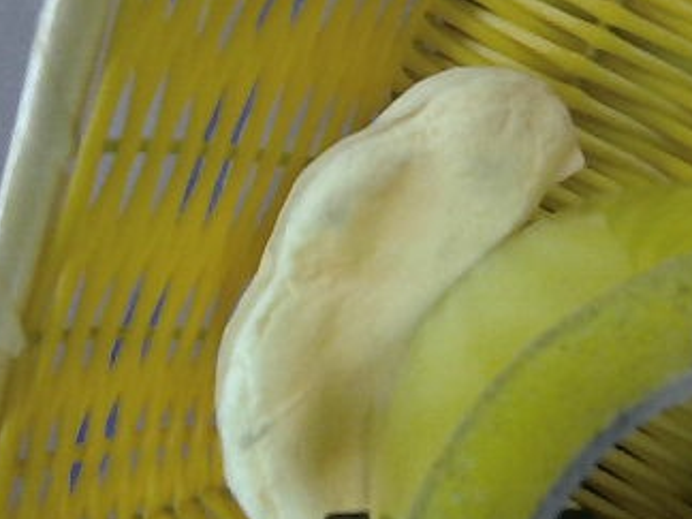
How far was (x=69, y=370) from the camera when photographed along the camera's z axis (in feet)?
0.579

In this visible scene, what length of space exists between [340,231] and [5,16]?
0.124m

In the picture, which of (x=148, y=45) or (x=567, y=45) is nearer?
(x=148, y=45)

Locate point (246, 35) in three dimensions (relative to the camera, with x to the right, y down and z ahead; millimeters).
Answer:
(-17, -38, 165)

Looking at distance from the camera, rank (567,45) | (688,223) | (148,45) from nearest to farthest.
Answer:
(688,223) < (148,45) < (567,45)

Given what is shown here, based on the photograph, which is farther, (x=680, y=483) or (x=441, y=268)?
(x=680, y=483)

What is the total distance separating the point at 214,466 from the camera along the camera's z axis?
0.686ft

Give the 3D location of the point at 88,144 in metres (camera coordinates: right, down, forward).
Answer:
(-0.041, -0.018, 0.158)

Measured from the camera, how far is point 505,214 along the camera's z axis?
16.2 centimetres

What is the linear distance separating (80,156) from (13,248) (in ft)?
0.061

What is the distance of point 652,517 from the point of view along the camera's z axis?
19.6cm

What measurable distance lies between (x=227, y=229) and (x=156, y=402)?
38 mm

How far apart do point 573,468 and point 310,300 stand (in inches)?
2.13

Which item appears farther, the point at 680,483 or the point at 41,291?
the point at 680,483

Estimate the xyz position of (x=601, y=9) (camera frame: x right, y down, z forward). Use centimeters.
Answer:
(4.6, -4.5, 17.6)

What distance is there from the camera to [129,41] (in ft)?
0.501

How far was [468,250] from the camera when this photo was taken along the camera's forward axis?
16.2 centimetres

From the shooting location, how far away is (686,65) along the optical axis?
0.572 feet

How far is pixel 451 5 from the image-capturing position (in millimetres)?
185

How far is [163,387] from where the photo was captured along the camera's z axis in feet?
0.632

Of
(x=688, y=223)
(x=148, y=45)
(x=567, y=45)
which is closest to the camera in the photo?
(x=688, y=223)

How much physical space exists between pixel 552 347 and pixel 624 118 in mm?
74
